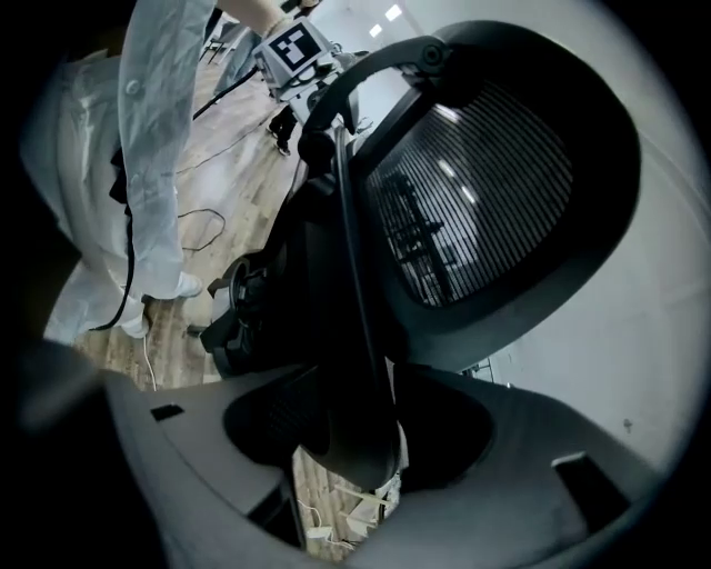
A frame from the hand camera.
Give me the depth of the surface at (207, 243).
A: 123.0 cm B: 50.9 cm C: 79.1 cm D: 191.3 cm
C
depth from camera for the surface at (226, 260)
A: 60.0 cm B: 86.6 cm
B
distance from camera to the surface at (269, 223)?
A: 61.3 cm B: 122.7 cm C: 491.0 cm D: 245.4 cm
B
